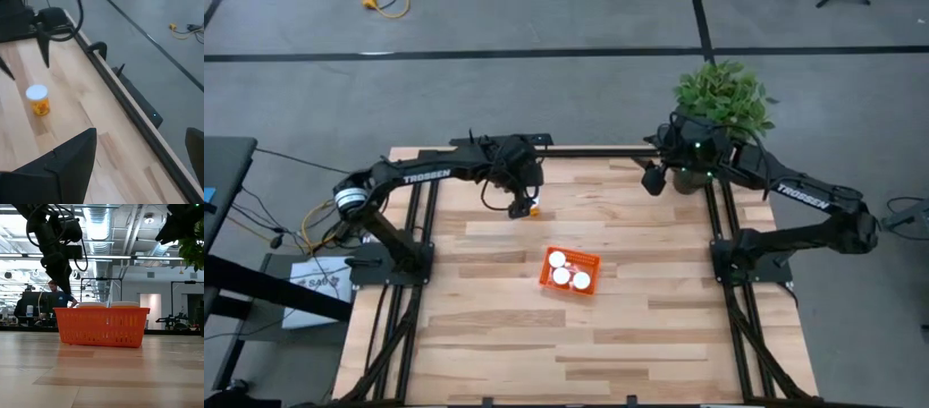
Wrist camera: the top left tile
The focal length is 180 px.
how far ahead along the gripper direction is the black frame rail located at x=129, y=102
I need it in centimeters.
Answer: 37.1 centimeters or so.
